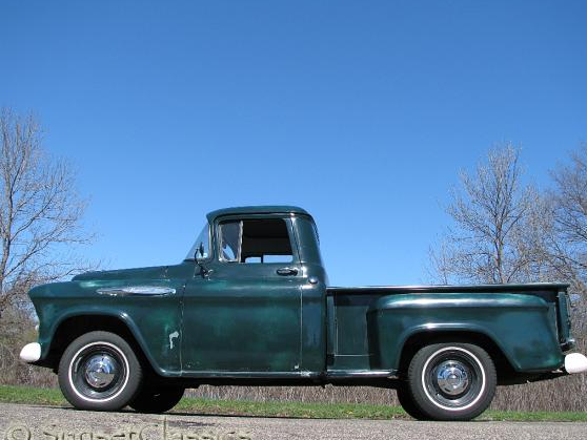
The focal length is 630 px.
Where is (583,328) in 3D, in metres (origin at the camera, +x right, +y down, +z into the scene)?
(11.11, 4.16, 24.11)

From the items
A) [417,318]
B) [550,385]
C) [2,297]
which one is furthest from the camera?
[2,297]

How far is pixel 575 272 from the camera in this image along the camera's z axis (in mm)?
25714

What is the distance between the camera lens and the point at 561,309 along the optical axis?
225 inches

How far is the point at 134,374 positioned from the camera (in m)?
5.73

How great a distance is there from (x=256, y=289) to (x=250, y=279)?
0.12 meters

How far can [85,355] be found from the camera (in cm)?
585

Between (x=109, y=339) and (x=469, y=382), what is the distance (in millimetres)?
3265

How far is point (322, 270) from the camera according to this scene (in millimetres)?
6044

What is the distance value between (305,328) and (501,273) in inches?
800

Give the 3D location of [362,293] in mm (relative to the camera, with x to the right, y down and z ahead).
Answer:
(629, 673, 5759)

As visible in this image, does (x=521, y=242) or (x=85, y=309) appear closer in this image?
(x=85, y=309)

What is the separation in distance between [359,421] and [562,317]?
2135 millimetres

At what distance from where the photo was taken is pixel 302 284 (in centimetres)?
577

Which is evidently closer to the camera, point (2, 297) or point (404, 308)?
point (404, 308)

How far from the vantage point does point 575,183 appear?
93.2 ft

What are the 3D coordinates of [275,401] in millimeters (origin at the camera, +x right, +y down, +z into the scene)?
(-404, 3994, 13835)

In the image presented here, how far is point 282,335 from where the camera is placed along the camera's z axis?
564cm

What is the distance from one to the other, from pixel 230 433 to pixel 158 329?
2.08m

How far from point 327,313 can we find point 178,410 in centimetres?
476

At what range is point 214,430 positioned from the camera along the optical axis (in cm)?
396

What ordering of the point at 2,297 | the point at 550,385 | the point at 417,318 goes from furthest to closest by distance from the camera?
the point at 2,297 > the point at 550,385 > the point at 417,318

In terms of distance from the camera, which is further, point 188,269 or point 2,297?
point 2,297
